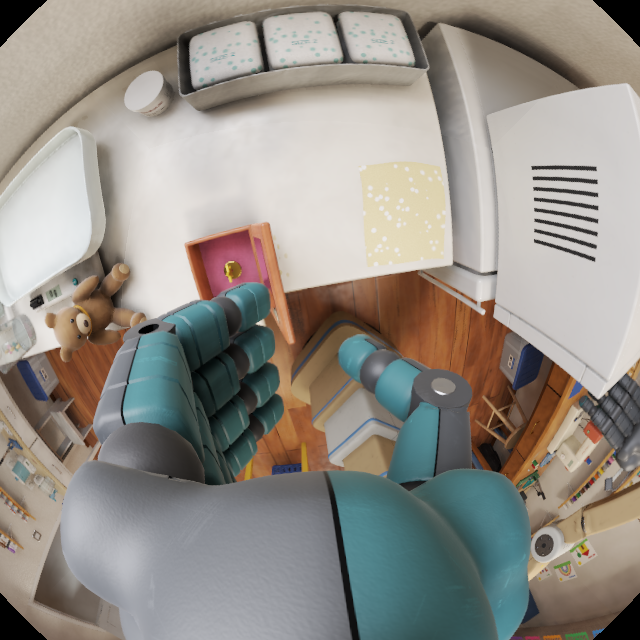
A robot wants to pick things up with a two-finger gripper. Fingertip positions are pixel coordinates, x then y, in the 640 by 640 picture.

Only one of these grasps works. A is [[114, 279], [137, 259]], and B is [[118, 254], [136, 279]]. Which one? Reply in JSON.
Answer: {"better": "B", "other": "blocked"}

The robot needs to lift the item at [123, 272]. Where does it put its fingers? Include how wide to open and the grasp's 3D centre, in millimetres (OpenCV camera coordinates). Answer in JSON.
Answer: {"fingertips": [[115, 261], [134, 279]], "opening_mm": 54, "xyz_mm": [-346, -88, 351]}

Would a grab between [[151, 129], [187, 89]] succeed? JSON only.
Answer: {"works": false, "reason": "slips"}

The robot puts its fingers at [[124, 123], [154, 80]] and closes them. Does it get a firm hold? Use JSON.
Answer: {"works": false, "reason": "finger_hits_object"}

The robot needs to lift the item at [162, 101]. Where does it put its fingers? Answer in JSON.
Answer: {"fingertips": [[135, 117], [170, 76]]}

